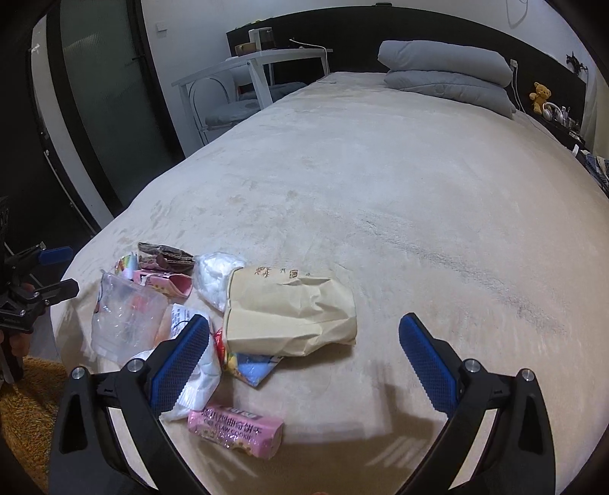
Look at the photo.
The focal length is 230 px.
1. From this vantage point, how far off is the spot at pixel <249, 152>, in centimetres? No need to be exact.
40
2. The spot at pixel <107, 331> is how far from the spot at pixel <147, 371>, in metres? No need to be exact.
0.12
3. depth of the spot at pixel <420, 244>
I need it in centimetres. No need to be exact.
21
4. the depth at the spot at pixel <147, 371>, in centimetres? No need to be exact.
6
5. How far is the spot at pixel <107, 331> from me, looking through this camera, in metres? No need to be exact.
0.13
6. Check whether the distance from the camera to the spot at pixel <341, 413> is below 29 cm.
Yes
